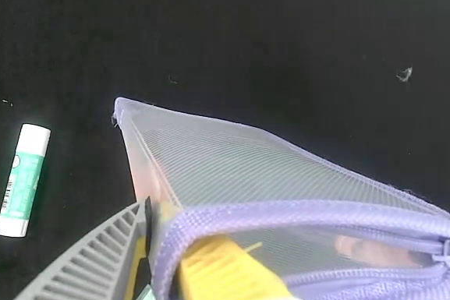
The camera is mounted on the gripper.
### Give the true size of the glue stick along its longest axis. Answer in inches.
3.3 in

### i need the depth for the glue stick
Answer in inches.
10.4 in

